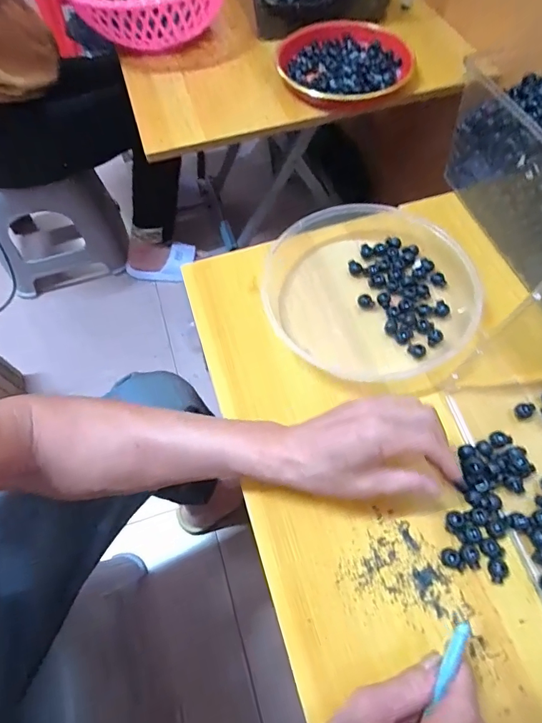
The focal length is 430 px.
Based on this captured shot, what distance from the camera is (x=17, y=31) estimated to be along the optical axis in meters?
0.764

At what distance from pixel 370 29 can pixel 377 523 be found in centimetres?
80.8

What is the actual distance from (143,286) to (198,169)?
0.409m

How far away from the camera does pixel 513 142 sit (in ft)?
1.501

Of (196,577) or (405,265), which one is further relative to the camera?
(196,577)

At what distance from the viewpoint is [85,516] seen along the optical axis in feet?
1.453

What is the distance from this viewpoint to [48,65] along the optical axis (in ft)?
2.685

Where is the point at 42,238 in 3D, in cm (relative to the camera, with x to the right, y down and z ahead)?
(-71.4, -38.5, 133.0)

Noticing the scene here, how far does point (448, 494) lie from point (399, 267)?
0.260 m

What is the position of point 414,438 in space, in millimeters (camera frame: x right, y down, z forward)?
(109, 58, 322)

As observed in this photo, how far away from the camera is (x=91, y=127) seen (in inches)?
34.91

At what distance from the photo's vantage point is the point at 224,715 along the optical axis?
0.749 meters

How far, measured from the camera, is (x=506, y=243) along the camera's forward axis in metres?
0.500

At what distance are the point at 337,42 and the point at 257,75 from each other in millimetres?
148

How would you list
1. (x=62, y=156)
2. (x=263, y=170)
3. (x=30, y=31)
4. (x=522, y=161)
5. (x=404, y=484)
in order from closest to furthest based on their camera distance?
(x=404, y=484), (x=522, y=161), (x=30, y=31), (x=62, y=156), (x=263, y=170)

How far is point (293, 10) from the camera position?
2.501ft

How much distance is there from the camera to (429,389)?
1.443 feet

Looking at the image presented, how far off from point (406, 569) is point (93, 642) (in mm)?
671

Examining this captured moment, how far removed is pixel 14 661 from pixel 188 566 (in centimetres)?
48.3

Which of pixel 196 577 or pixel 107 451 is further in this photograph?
pixel 196 577

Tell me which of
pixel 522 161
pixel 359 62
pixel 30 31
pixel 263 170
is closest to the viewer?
pixel 522 161

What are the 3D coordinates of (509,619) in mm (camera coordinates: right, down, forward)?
(191, 207, 342)
